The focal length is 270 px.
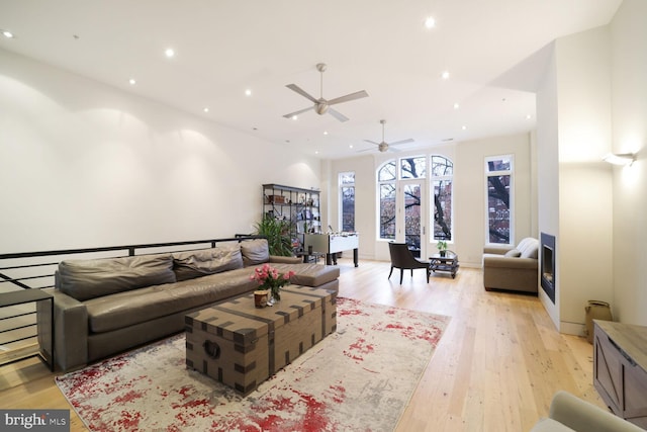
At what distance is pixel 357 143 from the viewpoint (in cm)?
727

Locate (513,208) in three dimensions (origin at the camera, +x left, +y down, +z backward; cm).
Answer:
(-461, -17, -658)

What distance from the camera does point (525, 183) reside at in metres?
6.40

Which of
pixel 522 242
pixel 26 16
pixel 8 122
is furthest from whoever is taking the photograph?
pixel 522 242

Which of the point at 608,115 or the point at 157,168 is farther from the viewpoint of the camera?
the point at 157,168

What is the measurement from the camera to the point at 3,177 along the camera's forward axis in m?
3.23

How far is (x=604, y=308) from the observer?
2.87 m

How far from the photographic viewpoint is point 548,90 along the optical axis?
3543mm

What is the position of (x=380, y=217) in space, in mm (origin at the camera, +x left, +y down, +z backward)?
(-1815, 32, -8594)

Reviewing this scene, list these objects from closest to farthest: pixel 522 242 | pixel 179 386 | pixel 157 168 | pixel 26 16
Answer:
pixel 179 386, pixel 26 16, pixel 157 168, pixel 522 242

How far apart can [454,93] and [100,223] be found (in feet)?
19.1

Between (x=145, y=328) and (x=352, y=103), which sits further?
(x=352, y=103)

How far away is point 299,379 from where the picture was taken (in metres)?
2.20

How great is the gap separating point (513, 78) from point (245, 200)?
17.9 feet

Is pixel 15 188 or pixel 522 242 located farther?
pixel 522 242

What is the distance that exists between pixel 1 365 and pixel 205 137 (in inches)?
172

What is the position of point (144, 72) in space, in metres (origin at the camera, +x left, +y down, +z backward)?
(2.48, -1.98, -3.74)

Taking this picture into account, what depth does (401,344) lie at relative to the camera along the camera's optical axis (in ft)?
9.29

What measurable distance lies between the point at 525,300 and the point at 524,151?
3.89 m

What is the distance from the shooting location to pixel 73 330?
89.4 inches

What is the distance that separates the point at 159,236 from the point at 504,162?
7881 mm

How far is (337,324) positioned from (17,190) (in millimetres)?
4261

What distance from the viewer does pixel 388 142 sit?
7.11m
